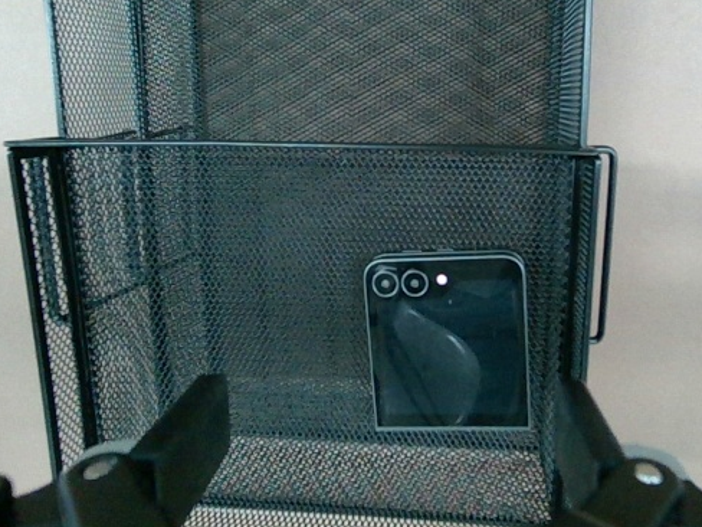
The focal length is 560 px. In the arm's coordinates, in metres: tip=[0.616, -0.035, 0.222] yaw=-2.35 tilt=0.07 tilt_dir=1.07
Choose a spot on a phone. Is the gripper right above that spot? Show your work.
Phone: pixel (445, 310)
Going straight down, the gripper lands at: (420, 299)
Offset right in the picture ≈ 0.011 m
Offset up in the picture ≈ -0.005 m
Picture right, in the arm's axes = (cos(yaw), sin(yaw)) = (cos(-2.35), sin(-2.35)) = (-0.703, -0.711)
Picture up, in the arm's axes = (-sin(yaw), cos(yaw)) = (0.711, -0.703)
Move = offset right · picture right + offset up · picture up = 0.011 · (-0.703, -0.711) + (-0.005) · (0.711, -0.703) = (-0.011, -0.004) m
New position = tip + move = (0.616, -0.035) + (-0.011, -0.004) = (0.605, -0.039) m
Length of the move = √((-0.011)² + (-0.004)²) = 0.012 m
Lined up (within 0.02 m)? 0.012 < 0.02, so yes
